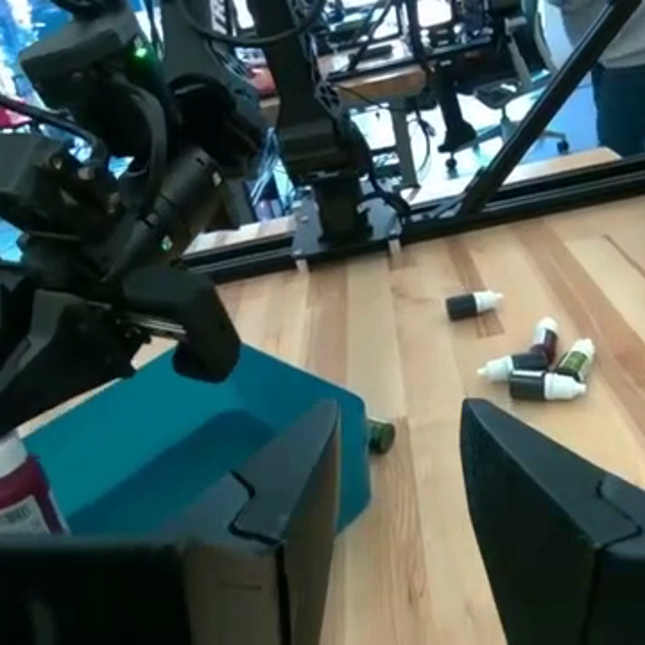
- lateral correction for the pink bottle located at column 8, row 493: Left.
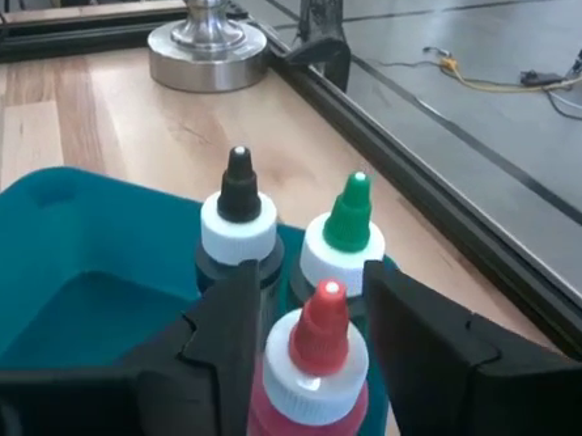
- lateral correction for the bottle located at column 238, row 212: Left.
